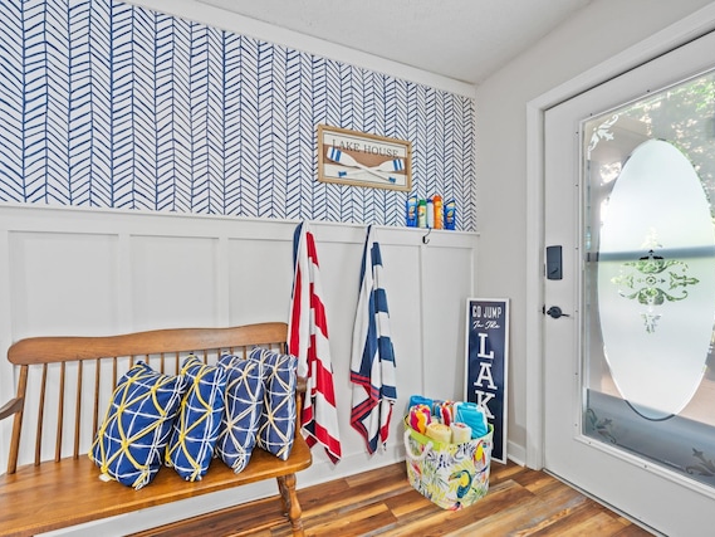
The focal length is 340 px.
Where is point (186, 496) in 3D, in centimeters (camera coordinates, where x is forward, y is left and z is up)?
(106, 54, -72)

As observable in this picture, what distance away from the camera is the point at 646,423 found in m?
1.54

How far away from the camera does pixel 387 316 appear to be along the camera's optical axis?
6.11 feet

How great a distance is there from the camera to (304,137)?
6.06 ft

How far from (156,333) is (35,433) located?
1.84 ft

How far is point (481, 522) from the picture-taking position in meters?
1.54

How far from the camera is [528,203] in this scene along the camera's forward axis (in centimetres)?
197

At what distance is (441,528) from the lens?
150 cm

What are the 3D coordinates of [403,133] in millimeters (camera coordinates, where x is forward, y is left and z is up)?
(2131, -287, 838)

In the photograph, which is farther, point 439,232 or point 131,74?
point 439,232

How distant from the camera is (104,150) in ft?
4.74

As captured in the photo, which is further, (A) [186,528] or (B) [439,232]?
(B) [439,232]

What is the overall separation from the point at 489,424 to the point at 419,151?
1704 mm

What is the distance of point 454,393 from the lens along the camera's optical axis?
224cm

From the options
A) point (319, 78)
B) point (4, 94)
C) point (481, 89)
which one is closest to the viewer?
point (4, 94)

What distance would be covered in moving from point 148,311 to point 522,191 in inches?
81.7

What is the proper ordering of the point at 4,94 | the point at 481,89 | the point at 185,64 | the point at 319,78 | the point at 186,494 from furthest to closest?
the point at 481,89 > the point at 319,78 > the point at 185,64 > the point at 4,94 > the point at 186,494

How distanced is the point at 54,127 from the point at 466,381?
2.48m

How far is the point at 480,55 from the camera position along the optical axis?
2.04 m

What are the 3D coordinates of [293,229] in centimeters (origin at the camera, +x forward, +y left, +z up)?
(179, 34, 21)

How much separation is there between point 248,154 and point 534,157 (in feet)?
5.17

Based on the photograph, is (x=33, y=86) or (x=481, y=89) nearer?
(x=33, y=86)

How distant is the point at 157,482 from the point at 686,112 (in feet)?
7.94
